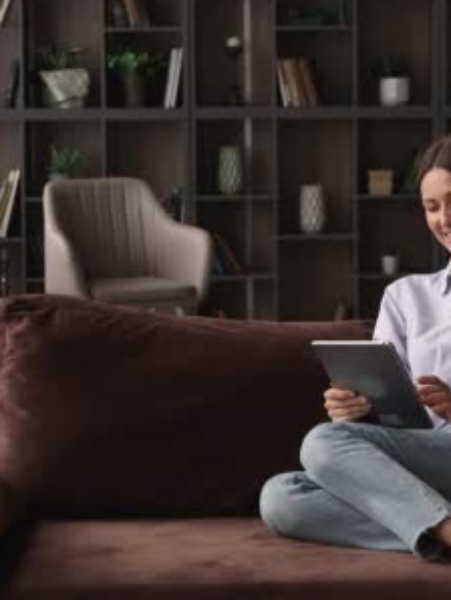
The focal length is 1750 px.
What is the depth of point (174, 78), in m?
8.180
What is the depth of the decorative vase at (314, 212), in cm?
835.9
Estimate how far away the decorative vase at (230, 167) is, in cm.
832.0
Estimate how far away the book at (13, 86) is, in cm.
814.8
